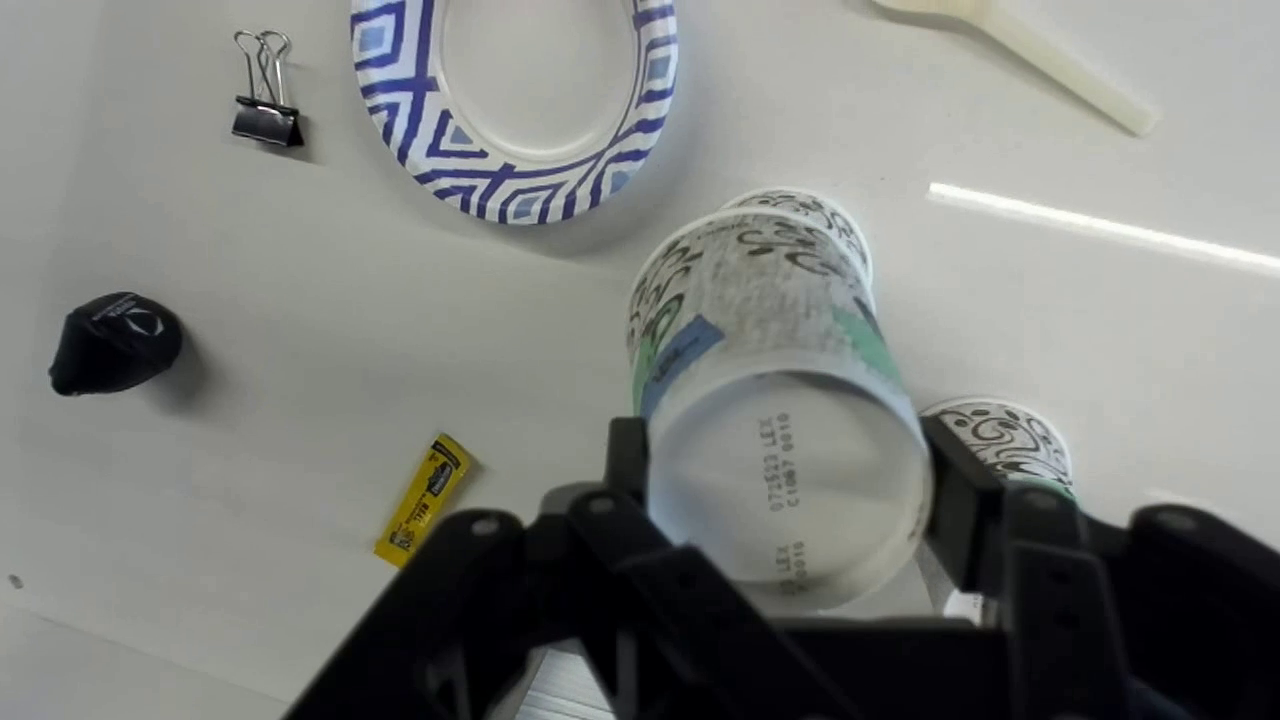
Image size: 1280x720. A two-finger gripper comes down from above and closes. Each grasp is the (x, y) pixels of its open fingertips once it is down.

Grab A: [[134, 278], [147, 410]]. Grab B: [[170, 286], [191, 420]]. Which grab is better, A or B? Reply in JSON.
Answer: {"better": "A", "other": "misses"}

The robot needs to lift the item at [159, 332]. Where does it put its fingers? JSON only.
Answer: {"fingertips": [[88, 283], [156, 396]]}

